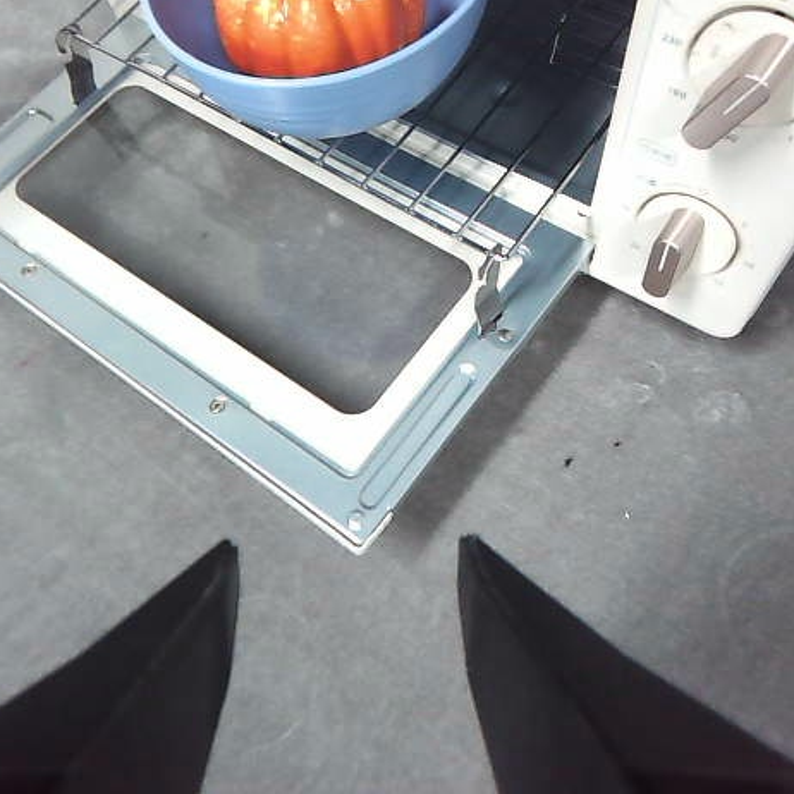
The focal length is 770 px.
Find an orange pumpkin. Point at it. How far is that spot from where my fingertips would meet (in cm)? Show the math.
Where the fingertips would meet: at (350, 565), depth ~ 12.3 cm
Orange pumpkin: at (289, 21), depth ~ 27.9 cm
Forward = object depth - fingertip depth = 27.9 - 12.3 = 15.6 cm
Right of the fingertips ~ -2.0 cm
Down from the fingertips ~ -15.8 cm
Straight-line distance = sqrt(forward**2 + right**2 + down**2) = sqrt(15.6**2 + (-2.0)**2 + (-15.8)**2) = 22.3 cm
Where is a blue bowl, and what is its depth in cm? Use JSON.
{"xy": [348, 102], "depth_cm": 27.5}
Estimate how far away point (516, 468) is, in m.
0.332
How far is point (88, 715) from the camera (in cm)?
7.5
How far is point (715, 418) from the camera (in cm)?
32.9
